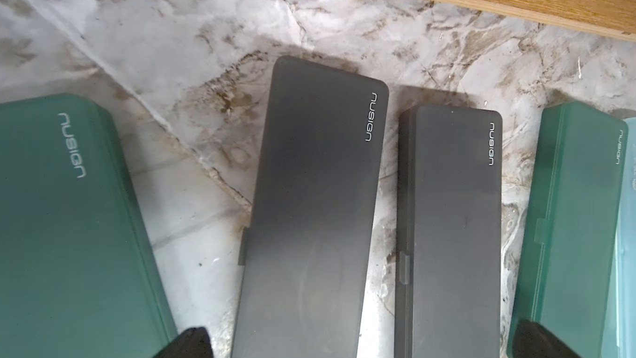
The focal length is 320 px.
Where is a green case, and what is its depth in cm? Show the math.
Position in the image: (578, 169)
Opposite edges: (525, 228), (613, 240)
Size in the image = sqrt((613 - 525)**2 + (240 - 228)**2) = 89 px
Real size ~ 7.3 cm
Distance = focal length * real size / size in the image = 320 * 7.3 / 89 = 26.2 cm
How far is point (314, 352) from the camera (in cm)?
17.2
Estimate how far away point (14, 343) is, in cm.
13.0
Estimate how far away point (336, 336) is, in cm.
17.6
